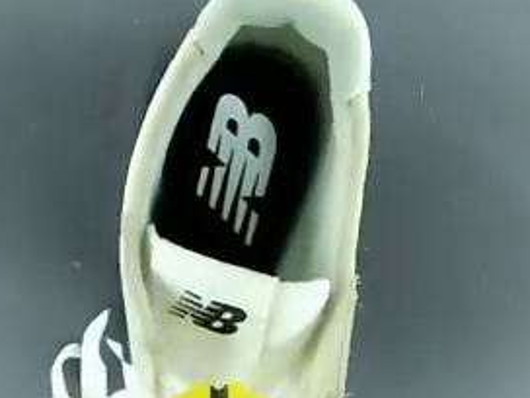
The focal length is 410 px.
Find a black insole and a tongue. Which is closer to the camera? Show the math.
Black insole: at (238, 166), depth ≈ 17.1 cm
Tongue: at (227, 318), depth ≈ 10.9 cm
Comparison: 10.9 < 17.1
Answer: tongue
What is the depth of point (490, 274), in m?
0.218
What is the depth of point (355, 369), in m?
0.222
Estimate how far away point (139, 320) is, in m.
0.119
